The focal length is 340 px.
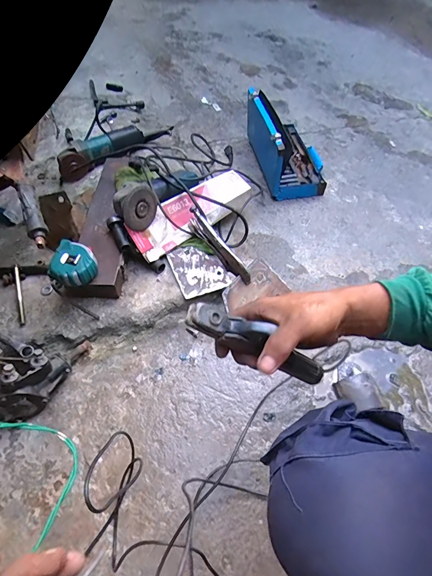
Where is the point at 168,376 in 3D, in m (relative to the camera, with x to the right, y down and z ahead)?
(-0.097, 0.181, 0.687)

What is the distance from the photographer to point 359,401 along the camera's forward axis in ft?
2.064

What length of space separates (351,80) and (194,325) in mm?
1771

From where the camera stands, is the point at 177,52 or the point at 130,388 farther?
the point at 177,52

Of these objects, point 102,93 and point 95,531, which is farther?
point 102,93

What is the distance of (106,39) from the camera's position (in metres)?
1.788

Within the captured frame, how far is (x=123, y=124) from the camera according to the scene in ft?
4.134

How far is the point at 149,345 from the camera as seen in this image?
2.374ft

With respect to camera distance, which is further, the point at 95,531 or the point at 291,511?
the point at 95,531

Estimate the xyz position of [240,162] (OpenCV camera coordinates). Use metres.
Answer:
(0.083, -0.426, 1.140)

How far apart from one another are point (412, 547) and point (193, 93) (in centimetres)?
162.3

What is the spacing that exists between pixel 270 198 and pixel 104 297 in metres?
0.575

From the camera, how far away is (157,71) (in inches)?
61.76

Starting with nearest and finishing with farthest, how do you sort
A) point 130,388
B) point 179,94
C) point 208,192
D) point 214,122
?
point 130,388 < point 208,192 < point 214,122 < point 179,94

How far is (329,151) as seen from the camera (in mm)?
1214

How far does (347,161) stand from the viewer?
1153mm

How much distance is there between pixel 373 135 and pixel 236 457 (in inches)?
50.69

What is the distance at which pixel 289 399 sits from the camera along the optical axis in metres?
0.659

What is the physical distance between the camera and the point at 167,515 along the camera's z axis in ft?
1.816

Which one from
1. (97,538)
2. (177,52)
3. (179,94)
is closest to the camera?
(97,538)

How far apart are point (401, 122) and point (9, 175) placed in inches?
59.05

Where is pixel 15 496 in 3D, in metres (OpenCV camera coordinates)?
(-0.341, 0.355, 0.571)

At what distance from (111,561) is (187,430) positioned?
0.715 ft
